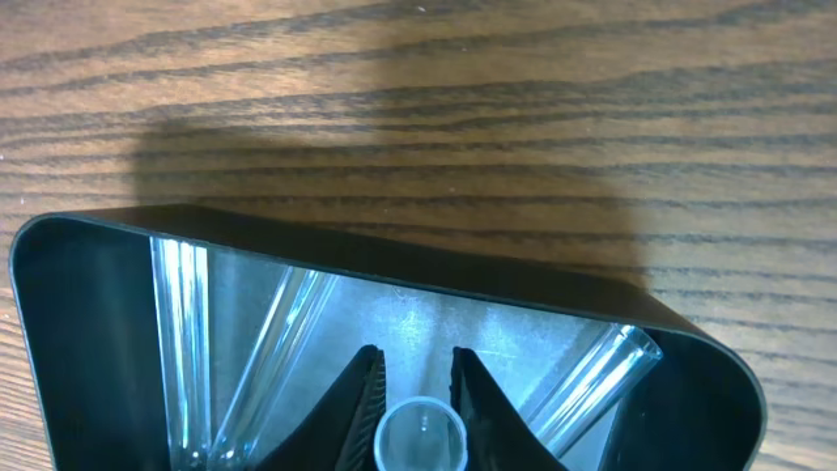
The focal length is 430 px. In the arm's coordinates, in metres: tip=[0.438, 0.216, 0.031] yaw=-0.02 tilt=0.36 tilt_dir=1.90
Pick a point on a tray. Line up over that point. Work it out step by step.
Tray: at (79, 301)
Where the gripper would land: (446, 294)
Offset right in the image: about -0.109 m
Offset up in the image: about 0.004 m
Image right, in the arm's axes = (cos(yaw), sin(yaw)) = (cos(-0.02), sin(-0.02)) = (1.000, -0.020)
Image up, in the arm's axes = (-sin(yaw), cos(yaw)) = (0.020, 1.000)
Move = offset right * image right + offset up * image up = -0.109 * (1.000, -0.020) + 0.004 * (0.020, 1.000) = (-0.109, 0.006) m
Target = tip + move = (0.438, 0.216) + (-0.109, 0.006) = (0.329, 0.222) m
Distance to move = sqrt((-0.109)^2 + 0.006^2) = 0.109 m
Lined up to begin with (within 0.02 m)? 0.109 >= 0.02, so no
